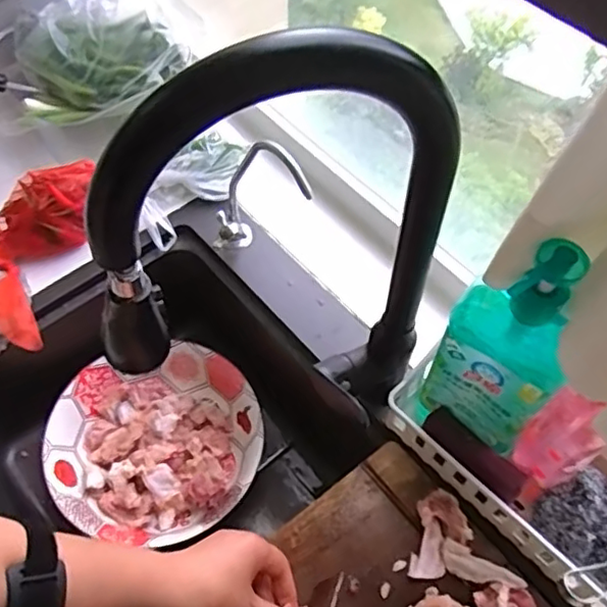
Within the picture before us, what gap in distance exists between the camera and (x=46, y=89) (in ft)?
2.590

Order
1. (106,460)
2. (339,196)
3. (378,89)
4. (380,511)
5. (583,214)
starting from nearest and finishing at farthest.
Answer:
1. (378,89)
2. (583,214)
3. (380,511)
4. (106,460)
5. (339,196)

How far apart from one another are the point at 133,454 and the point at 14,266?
266 millimetres

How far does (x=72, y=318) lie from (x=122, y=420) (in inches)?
5.96

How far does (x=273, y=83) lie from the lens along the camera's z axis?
0.956 ft

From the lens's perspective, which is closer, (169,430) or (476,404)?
(476,404)

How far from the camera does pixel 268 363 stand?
0.925 m

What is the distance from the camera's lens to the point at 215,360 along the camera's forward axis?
2.650ft

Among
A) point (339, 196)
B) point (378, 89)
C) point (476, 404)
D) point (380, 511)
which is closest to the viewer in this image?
point (378, 89)

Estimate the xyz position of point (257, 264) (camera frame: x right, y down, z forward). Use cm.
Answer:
(-5.6, -4.7, 76.0)

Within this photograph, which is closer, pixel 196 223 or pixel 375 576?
pixel 375 576

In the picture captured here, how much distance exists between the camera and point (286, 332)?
730mm

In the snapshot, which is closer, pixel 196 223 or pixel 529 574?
pixel 529 574

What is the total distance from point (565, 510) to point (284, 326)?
0.350m

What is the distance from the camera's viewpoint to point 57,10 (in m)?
0.756

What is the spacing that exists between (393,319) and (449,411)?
104 millimetres

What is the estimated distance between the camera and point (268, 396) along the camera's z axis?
37.14 inches

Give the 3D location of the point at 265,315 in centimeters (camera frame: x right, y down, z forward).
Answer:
(-4.6, 1.5, 74.8)

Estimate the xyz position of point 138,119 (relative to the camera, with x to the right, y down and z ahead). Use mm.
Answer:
(-77, -85, 289)

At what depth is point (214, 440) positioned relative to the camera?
0.789m

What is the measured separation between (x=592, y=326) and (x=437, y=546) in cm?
27.7

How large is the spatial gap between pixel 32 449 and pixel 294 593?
0.454m

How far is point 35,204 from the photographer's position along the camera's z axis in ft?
2.269
